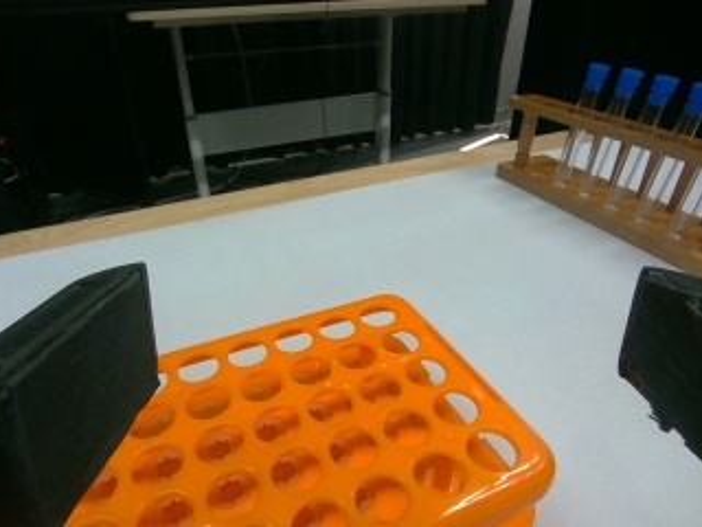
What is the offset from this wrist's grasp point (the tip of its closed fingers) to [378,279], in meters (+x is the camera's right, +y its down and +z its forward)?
(0.013, 0.005, 0.245)

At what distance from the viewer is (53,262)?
0.38 meters

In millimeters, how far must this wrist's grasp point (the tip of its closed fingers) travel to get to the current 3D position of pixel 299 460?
92

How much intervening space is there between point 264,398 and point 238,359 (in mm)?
51

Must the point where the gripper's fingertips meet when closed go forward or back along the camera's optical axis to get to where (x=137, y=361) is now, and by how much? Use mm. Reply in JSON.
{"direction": "back", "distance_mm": 33}

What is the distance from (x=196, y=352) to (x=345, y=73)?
2.20 meters

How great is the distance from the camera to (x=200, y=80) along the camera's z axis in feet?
6.10

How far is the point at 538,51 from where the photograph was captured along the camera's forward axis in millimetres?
1541

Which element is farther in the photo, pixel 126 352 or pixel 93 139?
pixel 93 139

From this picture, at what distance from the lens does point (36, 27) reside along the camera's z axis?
1477mm

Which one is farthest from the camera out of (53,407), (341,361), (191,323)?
(191,323)

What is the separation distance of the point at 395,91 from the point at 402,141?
10.77 inches

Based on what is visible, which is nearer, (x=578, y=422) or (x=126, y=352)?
(x=126, y=352)

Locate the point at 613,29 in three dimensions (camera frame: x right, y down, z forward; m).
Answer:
(0.699, -0.623, 1.276)

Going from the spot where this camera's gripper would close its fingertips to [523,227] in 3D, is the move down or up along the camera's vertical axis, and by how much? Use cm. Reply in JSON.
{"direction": "up", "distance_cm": 4.0}

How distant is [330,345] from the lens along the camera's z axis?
0.731ft

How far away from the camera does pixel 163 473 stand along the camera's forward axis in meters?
0.17

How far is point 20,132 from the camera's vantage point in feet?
5.70

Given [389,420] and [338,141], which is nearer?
[389,420]

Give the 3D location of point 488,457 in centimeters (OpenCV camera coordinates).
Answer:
(5.0, 7.1, 17.5)

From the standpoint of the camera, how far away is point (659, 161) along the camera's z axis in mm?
416

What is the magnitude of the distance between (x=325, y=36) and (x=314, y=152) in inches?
21.64

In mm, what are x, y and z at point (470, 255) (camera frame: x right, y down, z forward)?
(97, -6, 389)

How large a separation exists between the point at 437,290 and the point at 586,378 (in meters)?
0.11

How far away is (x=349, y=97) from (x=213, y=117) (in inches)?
20.84

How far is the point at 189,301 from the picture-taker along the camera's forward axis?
336 mm

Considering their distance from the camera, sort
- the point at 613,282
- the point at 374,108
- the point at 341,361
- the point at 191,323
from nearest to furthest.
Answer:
the point at 341,361 → the point at 191,323 → the point at 613,282 → the point at 374,108
